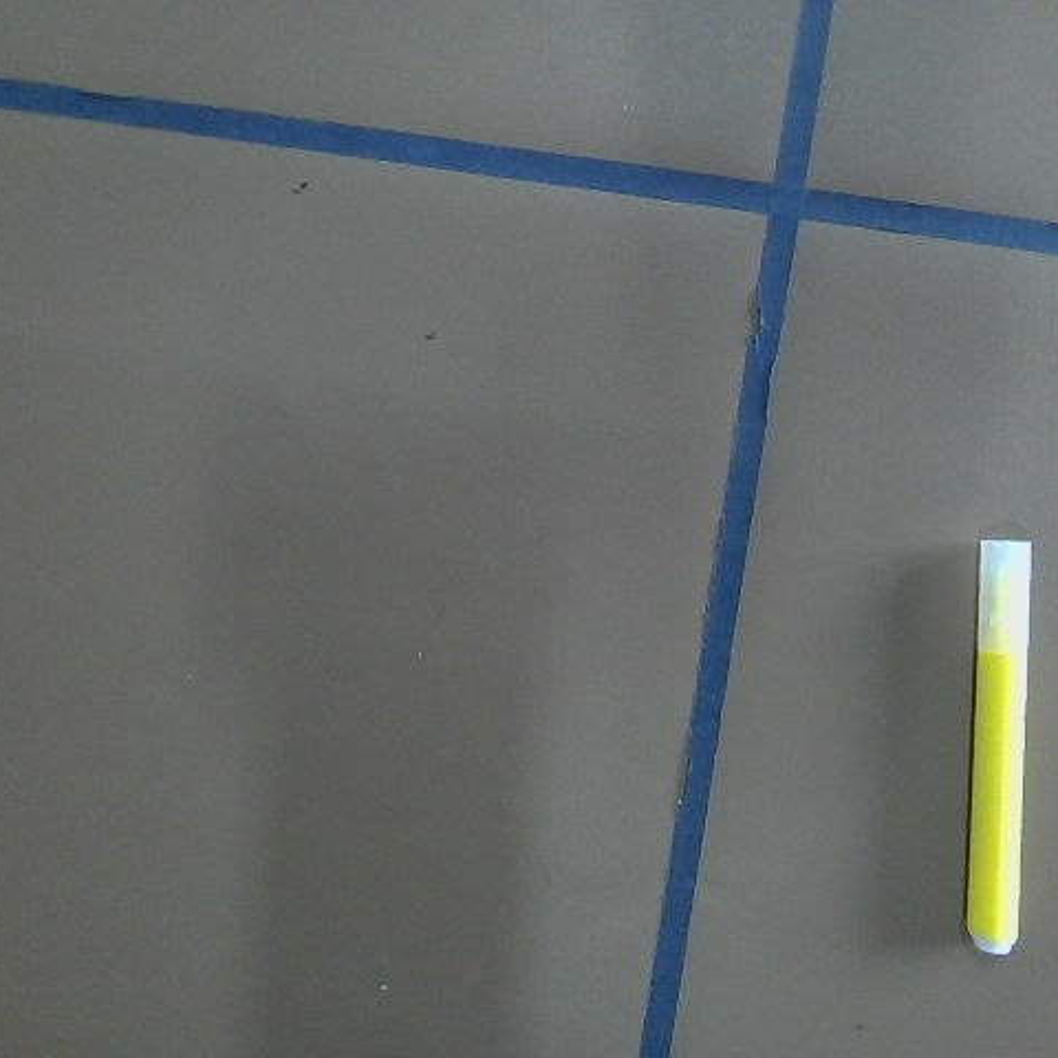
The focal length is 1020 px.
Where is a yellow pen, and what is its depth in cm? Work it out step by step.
Pixel: (1006, 560)
Edges: (991, 953), (1006, 541)
Apparent size = √((1006 - 991)² + (953 - 541)²) = 412 px
Real size ≈ 13.5 cm
Depth = focal length · real size / apparent size = 1020 · 13.5 / 412 = 33.4 cm
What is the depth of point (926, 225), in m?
0.333
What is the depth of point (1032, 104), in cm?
33.2
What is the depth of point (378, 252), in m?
0.339
